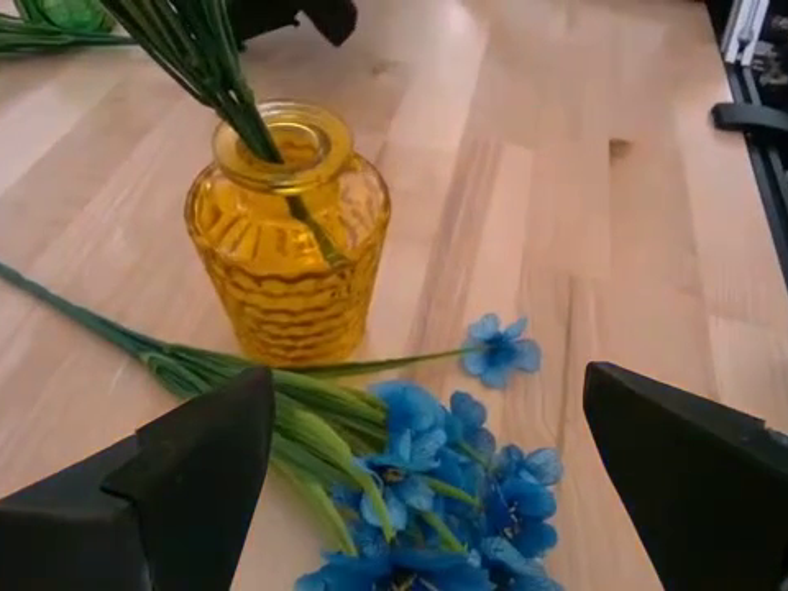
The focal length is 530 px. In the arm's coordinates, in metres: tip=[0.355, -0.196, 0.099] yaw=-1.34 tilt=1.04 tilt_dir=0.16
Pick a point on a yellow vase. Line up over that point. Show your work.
Yellow vase: at (288, 230)
Where the gripper would land: (388, 497)
Gap right in the picture ≈ -0.037 m
Gap up in the picture ≈ 0.074 m
Picture right, in the arm's axes = (cos(yaw), sin(yaw)) = (cos(-1.34), sin(-1.34)) = (0.229, -0.973)
Picture up, in the arm's axes = (-sin(yaw), cos(yaw)) = (0.973, 0.229)
Move = gap right · picture right + gap up · picture up = -0.037 · (0.229, -0.973) + 0.074 · (0.973, 0.229) = (0.064, 0.053) m
Goal = tip + move = (0.355, -0.196) + (0.064, 0.053) = (0.419, -0.143) m
Length of the move = √(0.064² + 0.053²) = 0.083 m
Lined up to begin with (within 0.02 m)? 0.083 ≥ 0.02, so no
